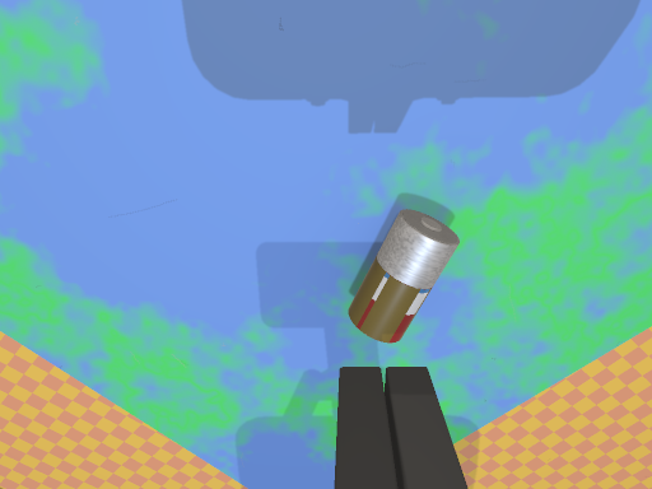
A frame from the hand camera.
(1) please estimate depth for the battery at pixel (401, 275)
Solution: 18.1 centimeters, roughly.
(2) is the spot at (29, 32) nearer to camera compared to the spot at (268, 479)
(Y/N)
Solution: Y
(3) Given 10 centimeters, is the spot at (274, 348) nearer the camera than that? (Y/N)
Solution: N
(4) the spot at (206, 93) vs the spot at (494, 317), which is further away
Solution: The spot at (494, 317) is deeper.
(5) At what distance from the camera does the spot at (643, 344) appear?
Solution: 23.0 centimeters from the camera.
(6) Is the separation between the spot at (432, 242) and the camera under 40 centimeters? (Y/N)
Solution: Y
